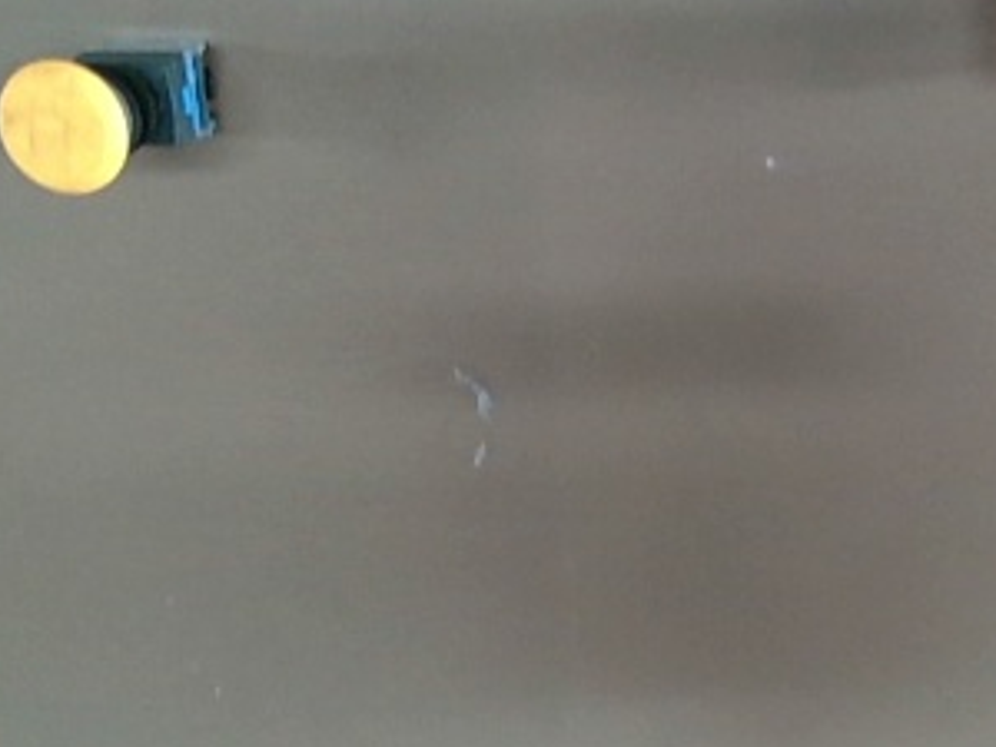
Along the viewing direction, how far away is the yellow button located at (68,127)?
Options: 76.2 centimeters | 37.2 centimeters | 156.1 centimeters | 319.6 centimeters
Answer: 37.2 centimeters
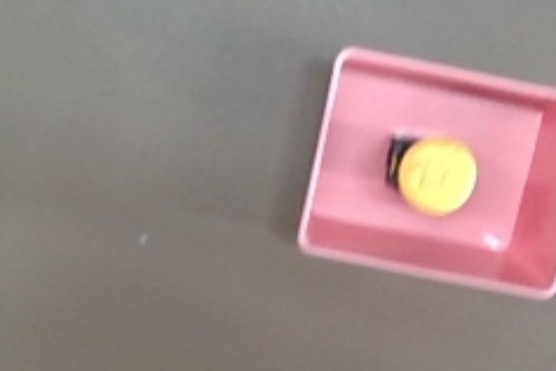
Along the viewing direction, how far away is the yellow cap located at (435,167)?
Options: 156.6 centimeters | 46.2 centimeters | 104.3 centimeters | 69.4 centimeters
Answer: 46.2 centimeters
